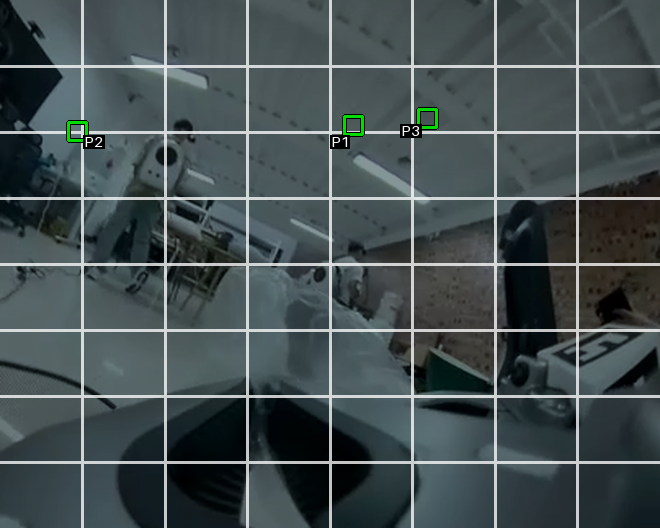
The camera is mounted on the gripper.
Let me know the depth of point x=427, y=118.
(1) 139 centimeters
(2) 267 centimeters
2
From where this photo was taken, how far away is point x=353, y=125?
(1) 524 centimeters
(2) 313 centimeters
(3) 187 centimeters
2
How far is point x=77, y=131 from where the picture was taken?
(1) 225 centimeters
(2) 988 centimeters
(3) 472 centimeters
1
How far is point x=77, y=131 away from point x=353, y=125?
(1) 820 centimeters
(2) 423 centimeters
2
